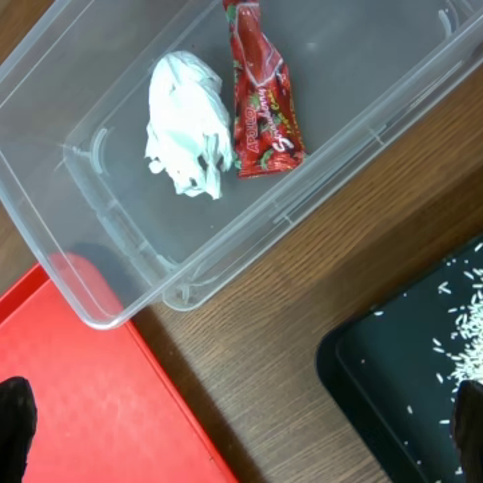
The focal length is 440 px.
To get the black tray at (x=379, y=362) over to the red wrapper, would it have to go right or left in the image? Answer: left
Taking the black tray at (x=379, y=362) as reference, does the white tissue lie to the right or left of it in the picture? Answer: left
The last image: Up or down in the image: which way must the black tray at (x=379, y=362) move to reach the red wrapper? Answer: up
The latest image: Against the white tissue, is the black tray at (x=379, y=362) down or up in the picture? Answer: down
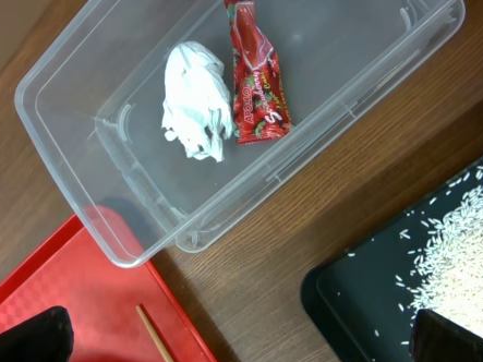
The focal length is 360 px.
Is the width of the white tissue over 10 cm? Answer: No
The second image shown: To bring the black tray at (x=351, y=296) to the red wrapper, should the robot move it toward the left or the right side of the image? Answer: left
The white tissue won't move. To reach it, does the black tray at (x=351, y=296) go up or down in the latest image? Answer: up
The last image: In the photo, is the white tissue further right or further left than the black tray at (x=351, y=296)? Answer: left
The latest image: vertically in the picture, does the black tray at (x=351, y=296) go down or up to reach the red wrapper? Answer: up
